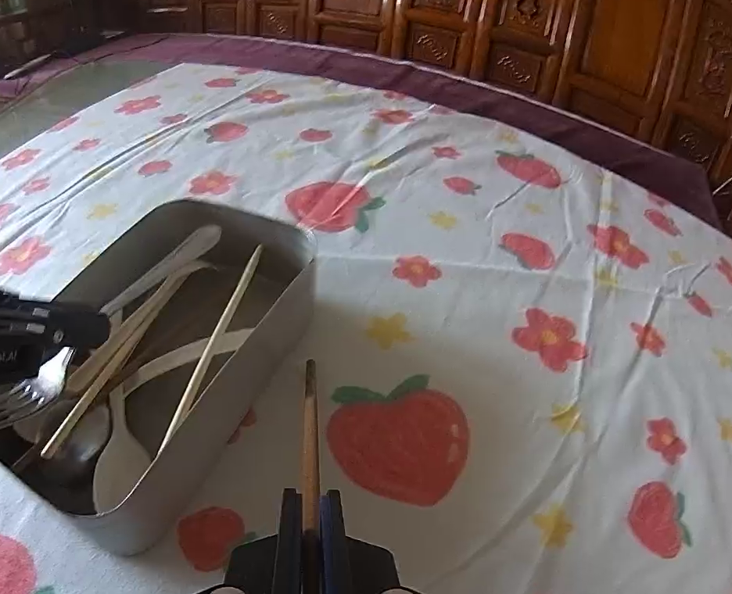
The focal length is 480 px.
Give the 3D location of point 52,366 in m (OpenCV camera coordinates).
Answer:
(-0.157, 0.029, 0.204)

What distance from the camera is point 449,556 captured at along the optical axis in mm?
209

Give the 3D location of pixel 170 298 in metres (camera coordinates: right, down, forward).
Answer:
(-0.134, -0.002, 0.313)

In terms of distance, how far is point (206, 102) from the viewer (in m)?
0.590

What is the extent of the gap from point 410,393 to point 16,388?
0.221 metres

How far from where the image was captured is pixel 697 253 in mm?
460

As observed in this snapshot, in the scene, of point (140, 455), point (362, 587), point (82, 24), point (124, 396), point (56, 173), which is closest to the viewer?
point (362, 587)

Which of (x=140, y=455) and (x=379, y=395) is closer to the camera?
(x=140, y=455)

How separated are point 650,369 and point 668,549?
0.140m

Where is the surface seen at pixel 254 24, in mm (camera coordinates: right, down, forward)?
(-316, -882, 1328)

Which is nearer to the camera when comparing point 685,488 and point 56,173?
point 685,488

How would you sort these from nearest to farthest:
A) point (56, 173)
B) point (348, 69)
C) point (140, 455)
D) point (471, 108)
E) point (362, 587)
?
1. point (362, 587)
2. point (140, 455)
3. point (56, 173)
4. point (471, 108)
5. point (348, 69)

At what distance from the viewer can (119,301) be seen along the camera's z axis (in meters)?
0.282

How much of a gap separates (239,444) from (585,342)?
0.249m

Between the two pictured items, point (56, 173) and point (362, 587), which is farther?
point (56, 173)

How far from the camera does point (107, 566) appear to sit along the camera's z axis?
0.182 meters

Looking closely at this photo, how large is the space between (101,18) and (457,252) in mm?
1880

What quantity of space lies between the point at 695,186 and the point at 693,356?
2.538 ft

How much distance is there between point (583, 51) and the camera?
3.281ft

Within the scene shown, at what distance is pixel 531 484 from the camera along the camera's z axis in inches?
9.52

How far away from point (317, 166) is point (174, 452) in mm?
343

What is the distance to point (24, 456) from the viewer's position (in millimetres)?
188

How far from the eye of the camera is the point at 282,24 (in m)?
1.297
